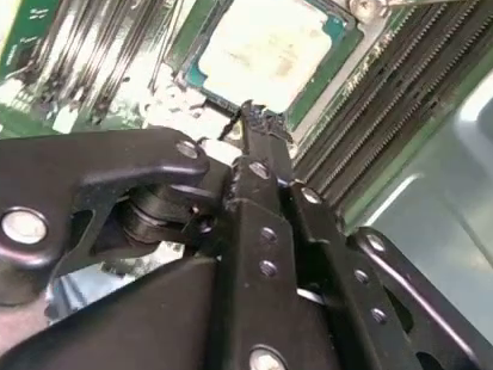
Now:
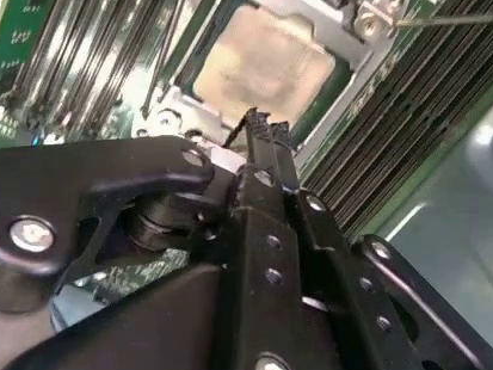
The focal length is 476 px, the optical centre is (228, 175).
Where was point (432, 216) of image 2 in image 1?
[424, 187]
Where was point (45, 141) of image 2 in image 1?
[59, 115]
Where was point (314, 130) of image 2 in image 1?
[311, 106]
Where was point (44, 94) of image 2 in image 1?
[58, 70]
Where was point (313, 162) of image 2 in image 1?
[311, 136]
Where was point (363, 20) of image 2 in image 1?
[358, 0]
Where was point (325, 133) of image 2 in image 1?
[322, 108]
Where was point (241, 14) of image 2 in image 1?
out of view
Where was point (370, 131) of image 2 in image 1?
[365, 107]
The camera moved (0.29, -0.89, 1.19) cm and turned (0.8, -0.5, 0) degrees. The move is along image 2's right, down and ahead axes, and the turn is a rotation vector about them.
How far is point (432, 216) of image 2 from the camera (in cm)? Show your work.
Same point in image 1: (424, 187)
Lens distortion: small
With the camera's turn undone = (424, 187) rotated by (-0.8, 0.5, 0) degrees = (429, 194)
Parallax in y = 194 - 216 = -22 px
Pixels from centre = 194 - 175 = 19 px
Depth = (focal length * move down - pixels from centre * move ahead) / parallax = (476 * (-0.89) - 19 * 1.19) / (-22) = (-423.64 - 22.61) / (-22) = -446.25 / (-22) = 20.3 cm
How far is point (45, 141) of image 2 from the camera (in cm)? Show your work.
Same point in image 1: (59, 115)
Lens distortion: small
With the camera's turn undone = (59, 115) rotated by (-0.8, 0.5, 0) degrees = (64, 122)
Parallax in x = 64 - 45 = 19 px
Pixels from centre = 64 - 228 = -164 px
Depth = (focal length * move right - pixels from centre * move ahead) / parallax = (476 * 0.29 - (-164) * 1.19) / 19 = (138.04 - (-195.16)) / 19 = 333.2 / 19 = 17.5 cm
